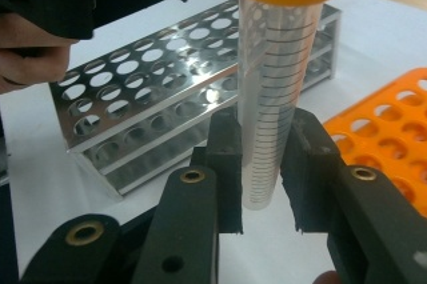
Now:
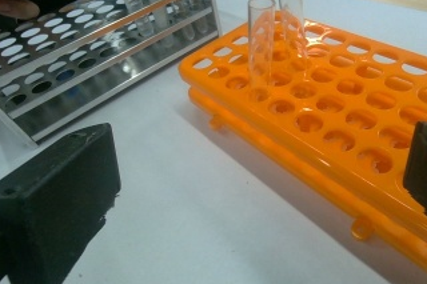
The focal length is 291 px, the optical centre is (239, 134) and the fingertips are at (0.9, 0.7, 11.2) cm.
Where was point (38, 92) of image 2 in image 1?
[131, 142]
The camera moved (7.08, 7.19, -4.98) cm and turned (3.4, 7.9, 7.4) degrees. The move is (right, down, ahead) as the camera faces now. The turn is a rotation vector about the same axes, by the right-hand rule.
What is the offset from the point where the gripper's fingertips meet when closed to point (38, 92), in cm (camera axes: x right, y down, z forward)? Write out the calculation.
Match in image 1: (131, 142)
Lens distortion: small
Without the rotation = (131, 142) rotated by (-3.4, -7.9, -7.4) degrees = (85, 178)
Shift in y = 178 − 92 = 86 px
Pixels from centre = 178 − 134 = 44 px
Depth = (focal length × move down − pixels from centre × move ahead) / shift = (291 × 7.19 − 44 × (-4.98)) / 86 = (2092.29 − (-219.12)) / 86 = 2311.41 / 86 = 26.9 cm
Right of the camera ≈ -18.8 cm
Down from the camera ≈ -3.9 cm
Offset = (right, down, depth) − fingertips = (-18.8, -3.9, 26.9) − (0.9, 0.7, 11.2) = (-19.7, -4.6, 15.7) cm
Between the fingers? no
